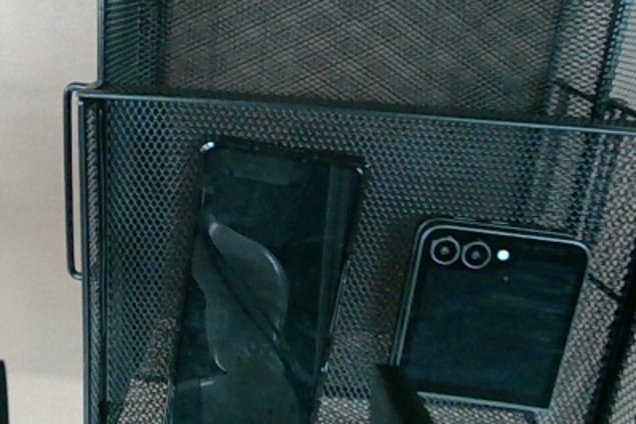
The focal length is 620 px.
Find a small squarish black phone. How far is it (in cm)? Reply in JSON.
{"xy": [492, 311], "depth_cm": 26.2}
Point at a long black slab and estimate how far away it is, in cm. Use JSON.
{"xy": [262, 320], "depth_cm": 27.8}
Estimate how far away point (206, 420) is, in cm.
30.0
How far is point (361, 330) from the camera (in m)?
0.303
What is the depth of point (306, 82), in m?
0.383
